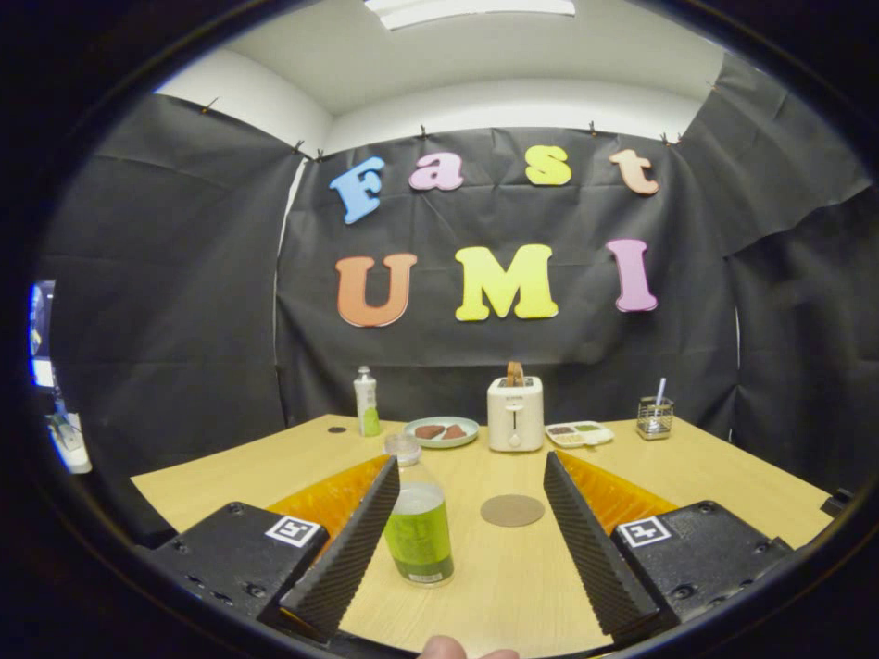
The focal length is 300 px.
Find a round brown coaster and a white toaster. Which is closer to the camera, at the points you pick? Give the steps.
Round brown coaster: pixel (512, 510), depth ≈ 36.0 cm
White toaster: pixel (515, 414), depth ≈ 60.7 cm
Comparison: 36.0 < 60.7
Closer: round brown coaster
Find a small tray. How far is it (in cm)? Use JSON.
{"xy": [580, 433], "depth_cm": 65.8}
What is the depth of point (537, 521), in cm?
32.6
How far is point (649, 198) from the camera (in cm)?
90.3
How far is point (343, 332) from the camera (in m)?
0.984
